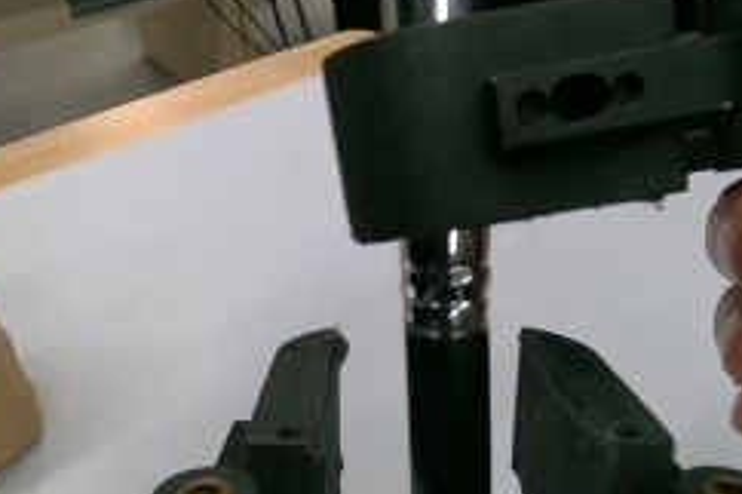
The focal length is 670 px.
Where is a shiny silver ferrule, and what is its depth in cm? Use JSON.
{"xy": [446, 274], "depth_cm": 9.4}
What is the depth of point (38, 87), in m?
1.876
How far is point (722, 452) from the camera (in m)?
0.257
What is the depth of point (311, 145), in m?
0.428
